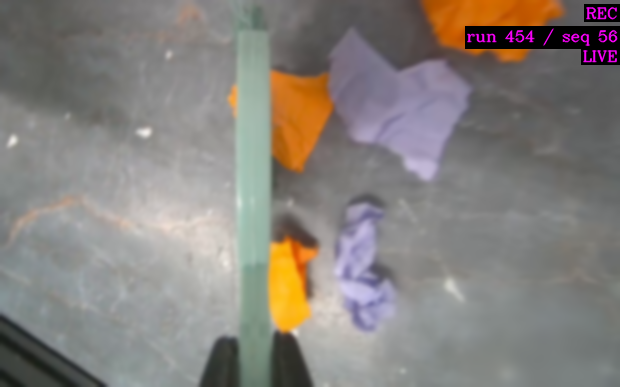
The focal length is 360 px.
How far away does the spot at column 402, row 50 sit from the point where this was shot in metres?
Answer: 0.214 meters
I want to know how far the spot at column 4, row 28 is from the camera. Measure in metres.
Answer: 0.228 meters
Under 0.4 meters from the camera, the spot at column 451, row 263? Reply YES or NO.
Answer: YES
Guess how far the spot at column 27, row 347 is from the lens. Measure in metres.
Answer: 0.276 meters
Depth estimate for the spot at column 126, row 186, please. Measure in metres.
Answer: 0.243 meters
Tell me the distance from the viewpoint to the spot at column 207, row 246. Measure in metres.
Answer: 0.247 meters
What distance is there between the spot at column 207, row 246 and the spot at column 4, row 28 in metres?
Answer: 0.222 meters
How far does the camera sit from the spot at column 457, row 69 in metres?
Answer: 0.215 meters
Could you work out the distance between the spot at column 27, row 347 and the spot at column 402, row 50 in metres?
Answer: 0.357 meters
